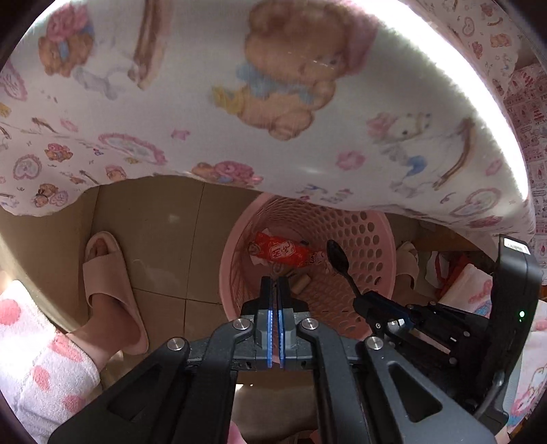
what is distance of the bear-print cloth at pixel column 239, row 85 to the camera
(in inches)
Looks like 1.5 in.

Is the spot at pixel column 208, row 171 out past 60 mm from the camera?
yep

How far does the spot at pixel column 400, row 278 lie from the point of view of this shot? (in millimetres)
Depth: 450 mm.

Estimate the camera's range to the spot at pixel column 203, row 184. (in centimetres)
It's 42.0 cm away.

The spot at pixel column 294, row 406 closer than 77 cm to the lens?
yep

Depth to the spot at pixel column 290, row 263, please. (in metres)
0.432 m or so.

